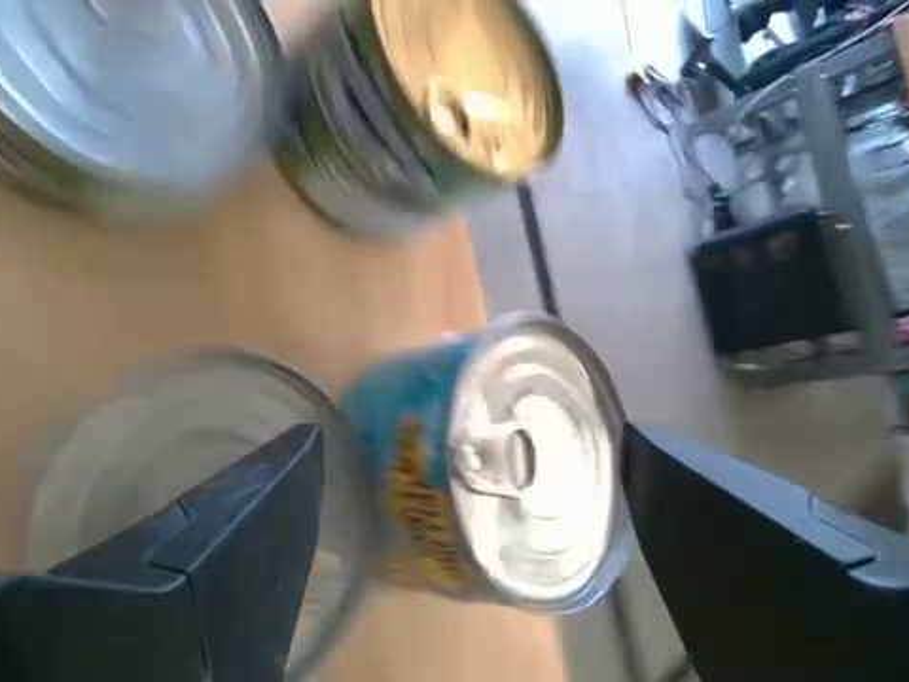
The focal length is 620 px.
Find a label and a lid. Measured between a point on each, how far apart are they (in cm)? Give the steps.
Label: pixel (421, 502), depth ≈ 16.2 cm
Lid: pixel (538, 419), depth ≈ 17.8 cm
Gap in the image plane ≈ 3.9 cm
Depth gap = 17.8 - 16.2 = 1.6 cm
Distance = √(gap in the image plane² + depth gap²) = √(3.9² + 1.6²) = 4.2 cm
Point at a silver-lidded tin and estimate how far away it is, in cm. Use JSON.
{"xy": [110, 95], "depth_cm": 16.2}
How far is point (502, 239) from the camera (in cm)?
174.3
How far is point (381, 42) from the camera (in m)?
0.17
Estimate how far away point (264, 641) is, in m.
0.08
